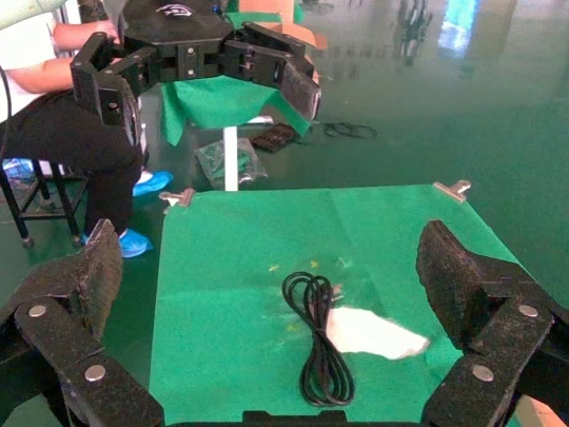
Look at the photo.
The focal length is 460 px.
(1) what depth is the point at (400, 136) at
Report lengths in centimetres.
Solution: Around 248.4 centimetres.
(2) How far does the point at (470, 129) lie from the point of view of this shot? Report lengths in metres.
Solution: Estimated at 2.568 metres.
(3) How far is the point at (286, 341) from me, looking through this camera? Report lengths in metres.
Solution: It's about 0.640 metres away.
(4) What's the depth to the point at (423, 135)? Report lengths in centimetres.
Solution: I'd say 249.1 centimetres.
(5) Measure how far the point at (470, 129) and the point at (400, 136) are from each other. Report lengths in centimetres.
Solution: 39.8 centimetres or so.
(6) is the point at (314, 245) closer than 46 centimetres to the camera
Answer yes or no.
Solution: No
